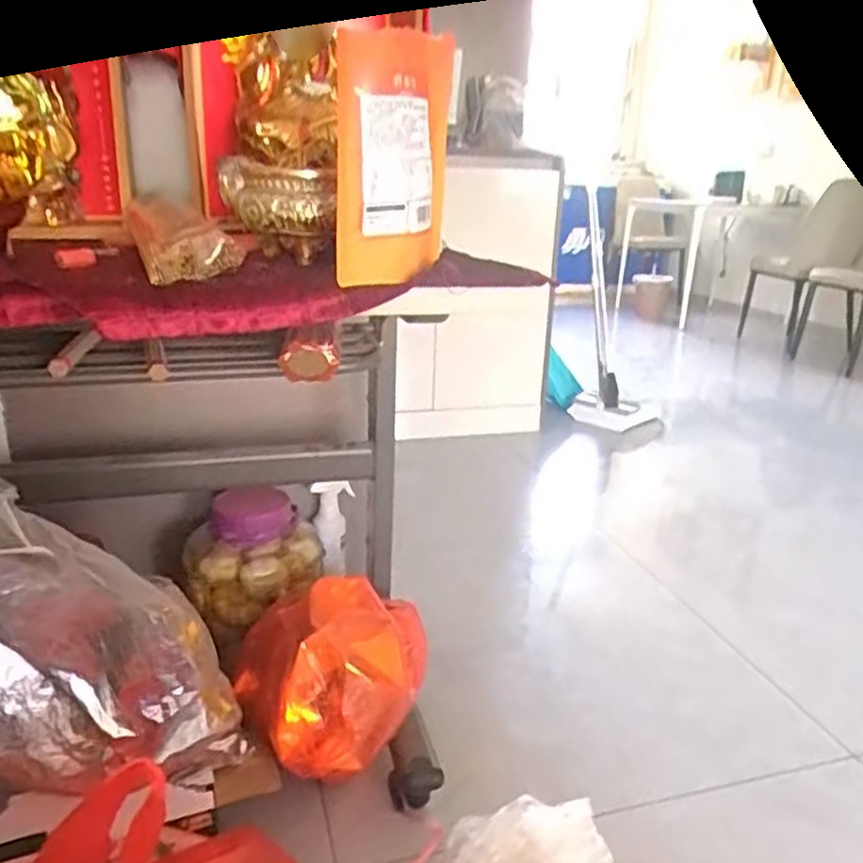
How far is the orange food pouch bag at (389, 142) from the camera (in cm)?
66.5
